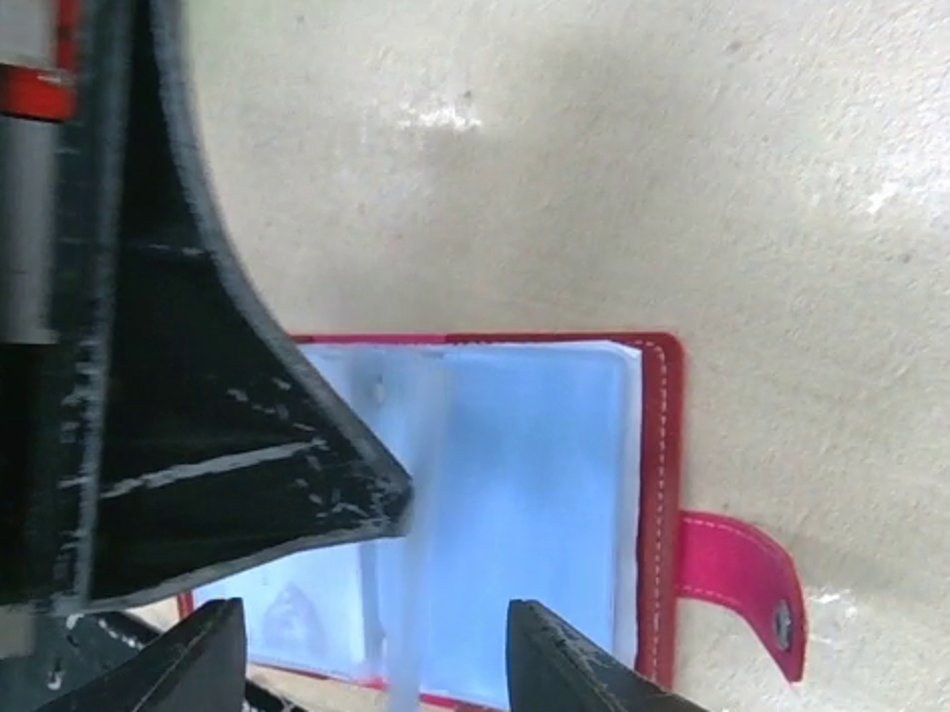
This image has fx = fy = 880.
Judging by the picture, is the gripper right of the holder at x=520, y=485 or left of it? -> Left.
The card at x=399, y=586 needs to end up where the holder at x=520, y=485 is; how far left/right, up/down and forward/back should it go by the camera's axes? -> Right 30 mm; up 28 mm; back 21 mm.
